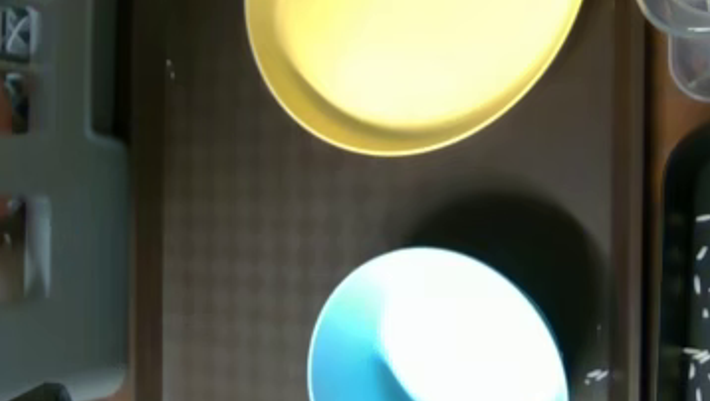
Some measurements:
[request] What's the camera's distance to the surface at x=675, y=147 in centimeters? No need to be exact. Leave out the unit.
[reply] 26
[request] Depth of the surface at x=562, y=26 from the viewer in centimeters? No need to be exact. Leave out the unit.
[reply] 28
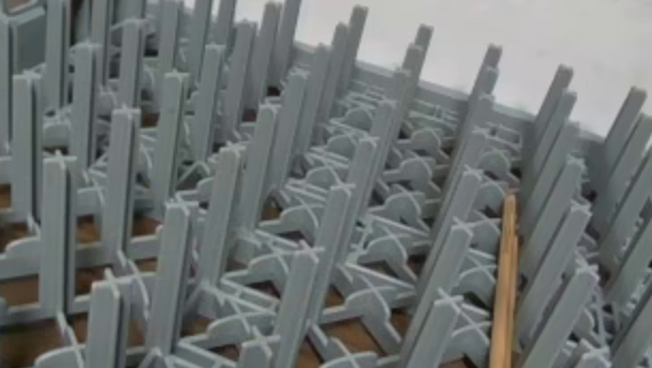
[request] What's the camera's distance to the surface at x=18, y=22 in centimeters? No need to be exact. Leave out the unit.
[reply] 45
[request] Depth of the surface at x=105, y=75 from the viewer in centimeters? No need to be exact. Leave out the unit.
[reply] 50
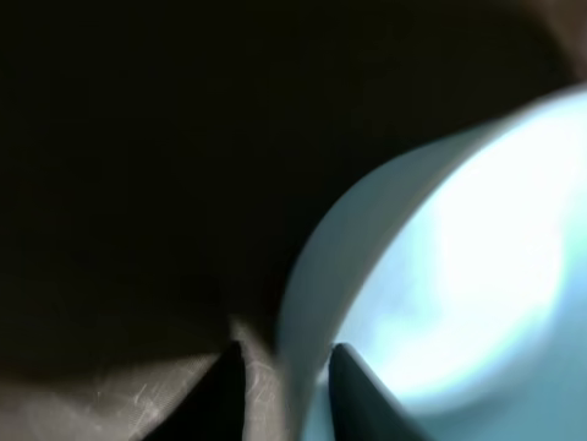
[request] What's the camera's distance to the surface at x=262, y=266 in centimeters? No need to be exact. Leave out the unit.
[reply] 10
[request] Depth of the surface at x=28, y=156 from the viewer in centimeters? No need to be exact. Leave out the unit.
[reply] 8
